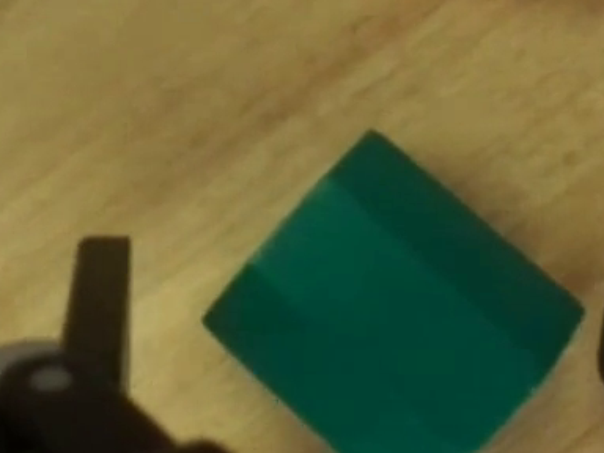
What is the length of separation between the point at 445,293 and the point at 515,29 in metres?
0.058

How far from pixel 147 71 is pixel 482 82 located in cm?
5.4

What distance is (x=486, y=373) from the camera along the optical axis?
15.1cm

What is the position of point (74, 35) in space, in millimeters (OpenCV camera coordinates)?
(-38, -32, 190)

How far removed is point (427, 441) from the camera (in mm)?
153

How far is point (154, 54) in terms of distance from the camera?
0.190 m

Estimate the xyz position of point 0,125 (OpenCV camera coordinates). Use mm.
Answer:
(-51, -17, 190)

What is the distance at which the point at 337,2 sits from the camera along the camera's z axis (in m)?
0.190

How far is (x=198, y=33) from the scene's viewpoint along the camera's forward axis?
190 millimetres

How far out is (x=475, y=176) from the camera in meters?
0.189

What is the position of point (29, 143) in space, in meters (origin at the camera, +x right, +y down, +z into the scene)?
(-0.046, -0.014, 0.190)

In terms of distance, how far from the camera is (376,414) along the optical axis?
15.3 centimetres

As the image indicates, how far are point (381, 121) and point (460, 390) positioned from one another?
54 mm

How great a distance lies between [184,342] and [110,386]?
6.7cm

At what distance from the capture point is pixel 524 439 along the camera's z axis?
0.188 metres

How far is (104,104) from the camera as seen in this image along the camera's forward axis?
0.190 m

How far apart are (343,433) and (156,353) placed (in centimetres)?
4.5
